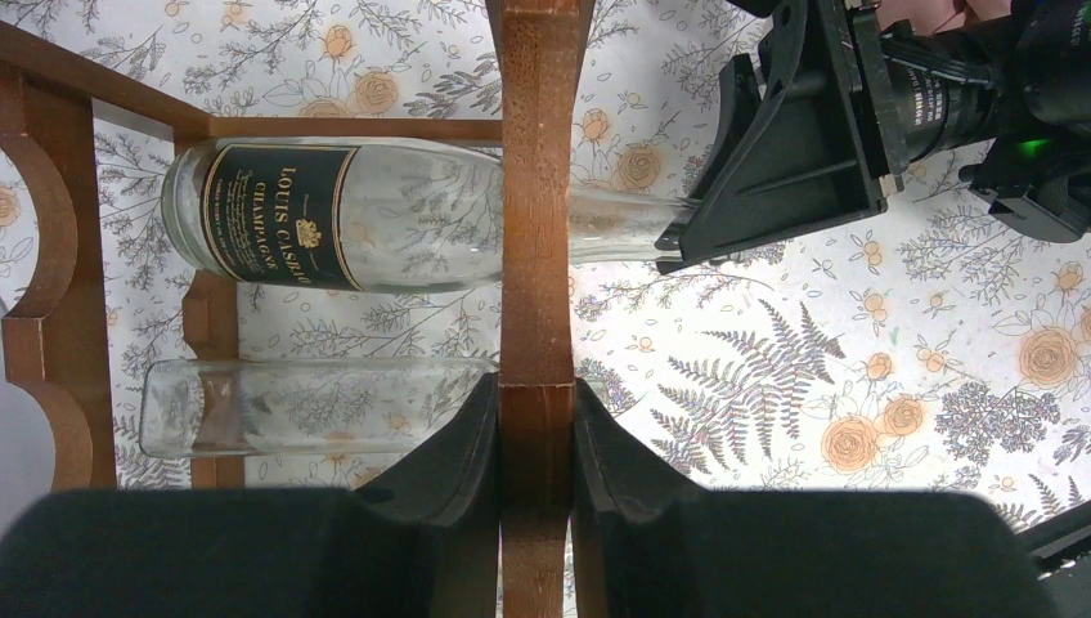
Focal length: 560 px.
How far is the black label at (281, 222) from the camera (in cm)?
23.7
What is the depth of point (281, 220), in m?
0.220
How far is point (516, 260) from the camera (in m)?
0.119
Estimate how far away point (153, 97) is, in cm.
26.6
